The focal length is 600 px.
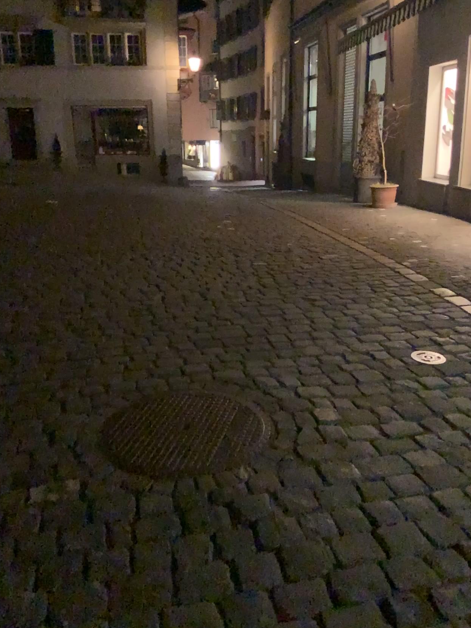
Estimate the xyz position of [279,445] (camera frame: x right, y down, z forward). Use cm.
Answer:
(18, 54, 246)

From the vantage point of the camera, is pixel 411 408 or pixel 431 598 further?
pixel 411 408

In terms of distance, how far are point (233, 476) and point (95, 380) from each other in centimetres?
112

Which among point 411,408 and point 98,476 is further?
point 411,408

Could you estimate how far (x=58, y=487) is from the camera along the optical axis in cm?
218

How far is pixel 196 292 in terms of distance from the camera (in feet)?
15.3

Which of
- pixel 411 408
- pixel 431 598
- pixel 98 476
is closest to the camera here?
pixel 431 598

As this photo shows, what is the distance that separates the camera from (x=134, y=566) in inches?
72.5

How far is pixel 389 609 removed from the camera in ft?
5.54

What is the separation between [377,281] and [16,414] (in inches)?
126

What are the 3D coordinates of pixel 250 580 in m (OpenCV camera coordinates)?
(0.04, 0.79, 1.79)

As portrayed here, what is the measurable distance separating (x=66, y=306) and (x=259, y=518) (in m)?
2.70

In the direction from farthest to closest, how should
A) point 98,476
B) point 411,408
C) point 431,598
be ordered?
point 411,408
point 98,476
point 431,598

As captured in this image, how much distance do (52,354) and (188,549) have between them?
5.91 ft

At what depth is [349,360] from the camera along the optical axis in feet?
11.0

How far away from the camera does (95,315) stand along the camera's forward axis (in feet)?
13.4

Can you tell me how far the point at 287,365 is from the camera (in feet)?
10.7

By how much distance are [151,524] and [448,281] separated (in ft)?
11.9

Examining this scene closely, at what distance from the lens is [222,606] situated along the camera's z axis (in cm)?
171

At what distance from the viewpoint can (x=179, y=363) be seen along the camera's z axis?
10.8 feet

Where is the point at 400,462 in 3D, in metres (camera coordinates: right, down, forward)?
(0.65, 0.58, 2.37)

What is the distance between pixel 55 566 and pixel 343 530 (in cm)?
91
